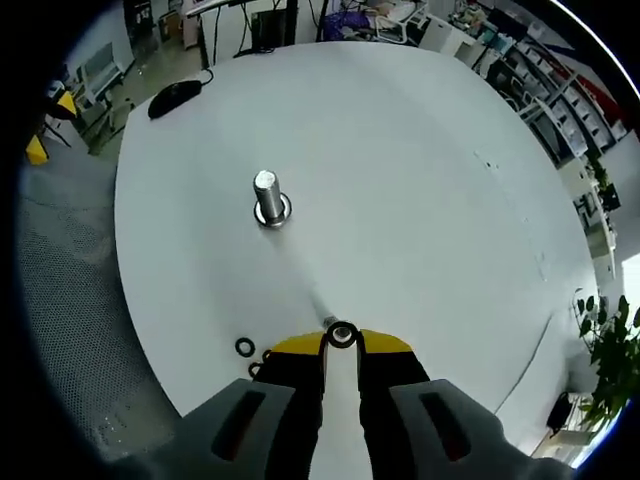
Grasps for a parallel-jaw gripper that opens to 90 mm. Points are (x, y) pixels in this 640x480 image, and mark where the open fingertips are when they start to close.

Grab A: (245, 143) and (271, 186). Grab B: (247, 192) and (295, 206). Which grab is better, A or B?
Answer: B

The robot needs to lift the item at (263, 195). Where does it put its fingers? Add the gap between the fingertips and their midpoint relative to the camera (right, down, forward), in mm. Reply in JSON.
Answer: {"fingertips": [[246, 204], [292, 192]], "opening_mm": 42, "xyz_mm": [-55, -35, 173]}

